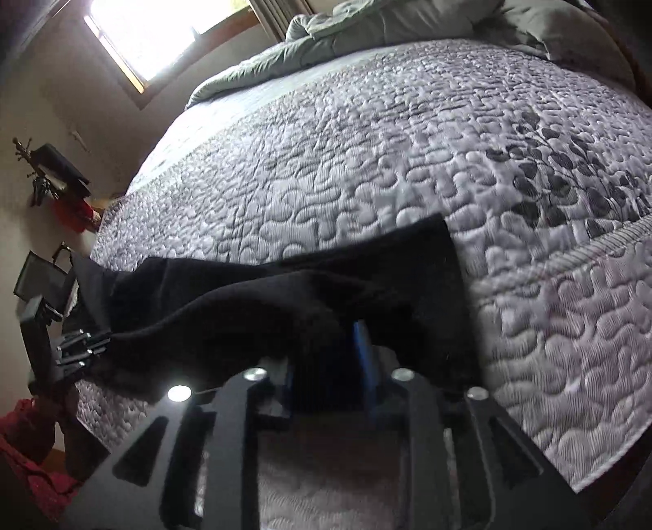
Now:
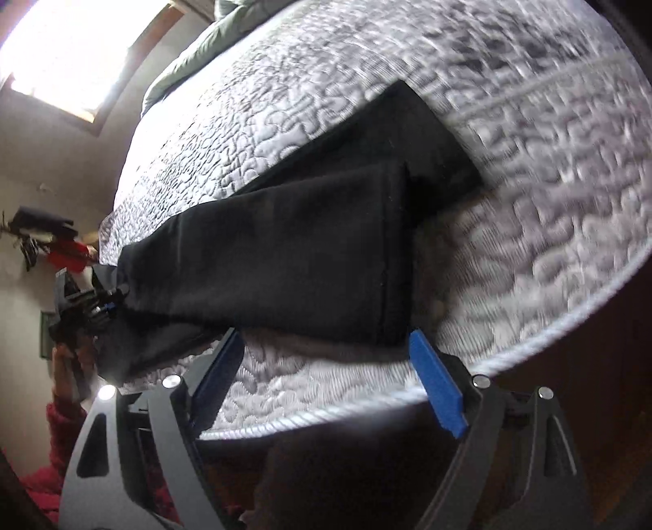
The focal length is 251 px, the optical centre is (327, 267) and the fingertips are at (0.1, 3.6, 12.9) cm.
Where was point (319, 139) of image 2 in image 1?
[329, 254]
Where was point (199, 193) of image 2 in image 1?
[196, 243]
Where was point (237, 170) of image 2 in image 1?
[238, 241]
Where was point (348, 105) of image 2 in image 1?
[373, 221]
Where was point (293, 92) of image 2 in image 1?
[322, 172]
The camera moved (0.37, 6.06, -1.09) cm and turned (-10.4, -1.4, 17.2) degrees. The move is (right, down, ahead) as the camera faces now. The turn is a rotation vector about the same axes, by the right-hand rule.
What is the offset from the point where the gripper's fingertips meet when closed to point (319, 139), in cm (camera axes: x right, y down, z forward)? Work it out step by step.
Match in image 1: (329, 254)
Lens distortion: too large to triangulate
Estimated depth ~ 17.4 cm
Right of the camera ~ -0.7 cm
Down from the camera ~ -9.8 cm
Offset = (right, down, depth) - fingertips = (-0.7, -9.8, 17.4) - (0.1, 3.6, 12.9) = (-0.8, -13.4, 4.5) cm
Between the fingers? no
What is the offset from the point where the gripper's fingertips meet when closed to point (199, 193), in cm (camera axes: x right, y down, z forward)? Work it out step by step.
Match in image 1: (196, 243)
Lens distortion: too large to triangulate
Estimated depth ~ 26.4 cm
Right of the camera ~ -15.4 cm
Down from the camera ~ -9.0 cm
Offset = (right, down, depth) - fingertips = (-15.4, -9.0, 26.4) - (0.1, 3.6, 12.9) = (-15.5, -12.6, 13.5) cm
Between the fingers? no
